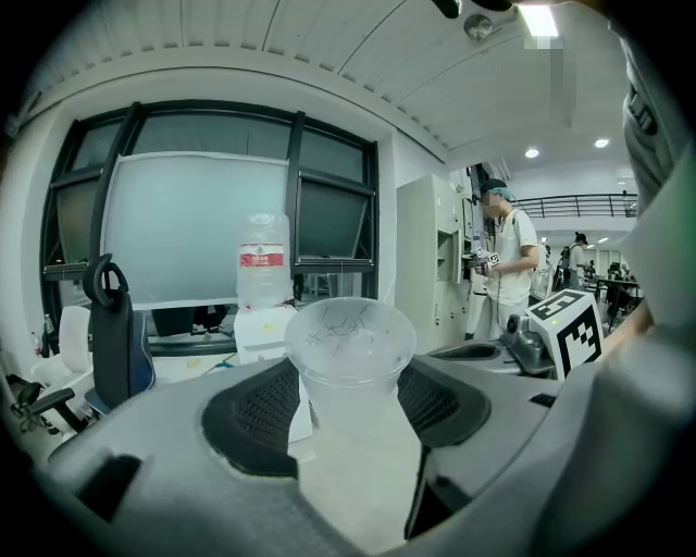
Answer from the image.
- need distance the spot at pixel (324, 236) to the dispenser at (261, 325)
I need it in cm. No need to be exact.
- 120 centimetres
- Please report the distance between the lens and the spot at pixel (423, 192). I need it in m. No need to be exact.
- 1.23 metres
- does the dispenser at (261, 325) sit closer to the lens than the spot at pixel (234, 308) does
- yes
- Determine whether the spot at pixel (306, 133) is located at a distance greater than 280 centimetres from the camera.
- no
